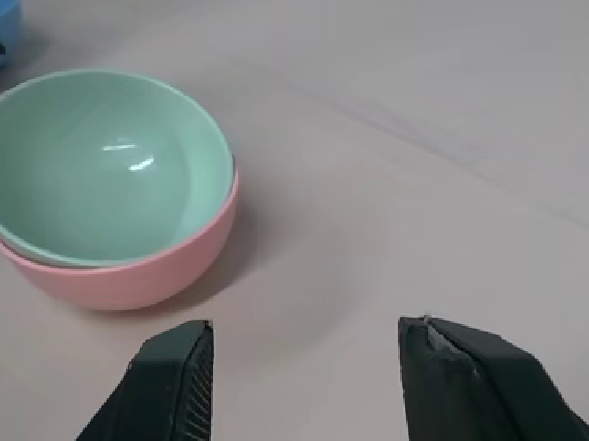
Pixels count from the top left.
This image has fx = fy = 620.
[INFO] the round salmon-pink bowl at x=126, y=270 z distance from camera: 27.0 centimeters
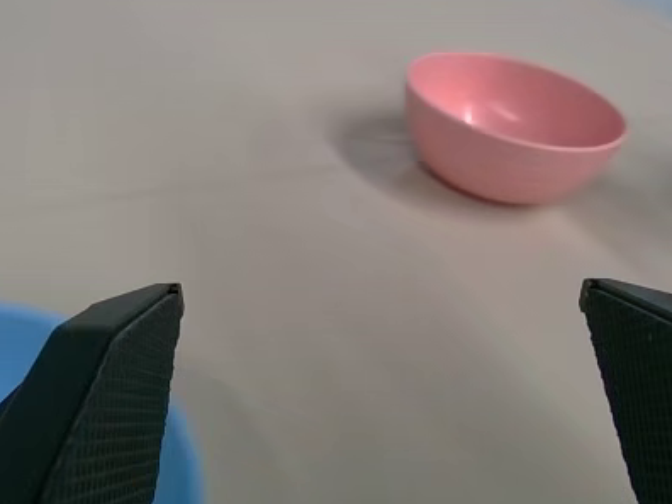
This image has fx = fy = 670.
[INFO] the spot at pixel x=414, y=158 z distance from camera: 41.2 centimeters
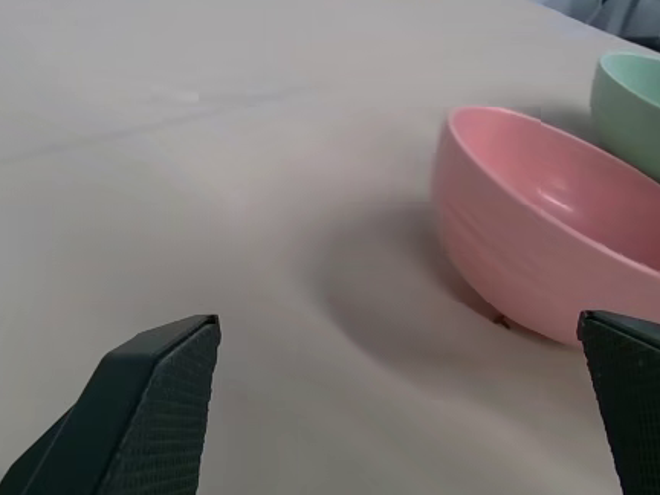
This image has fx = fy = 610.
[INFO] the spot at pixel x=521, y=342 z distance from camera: 24.7 centimeters
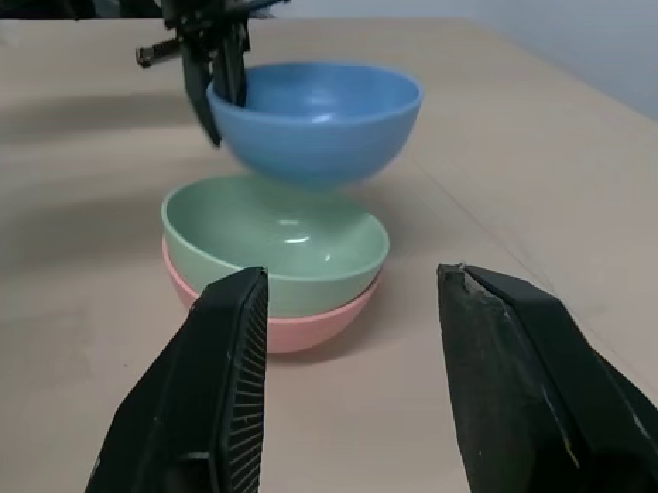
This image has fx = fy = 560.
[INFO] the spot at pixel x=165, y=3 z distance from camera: 31.1 centimeters
